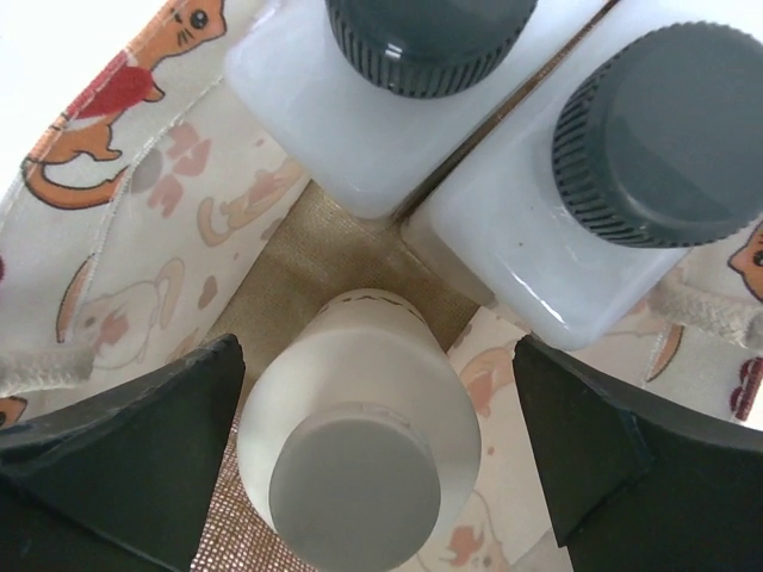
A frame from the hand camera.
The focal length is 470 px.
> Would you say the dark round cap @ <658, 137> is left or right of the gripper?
Right, that's it.
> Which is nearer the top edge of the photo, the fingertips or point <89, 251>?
Point <89, 251> is closer to the top edge than the fingertips.
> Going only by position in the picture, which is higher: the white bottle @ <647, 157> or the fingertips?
In the picture, the white bottle @ <647, 157> appears higher than the fingertips.
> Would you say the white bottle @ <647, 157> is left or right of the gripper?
Right, that's it.
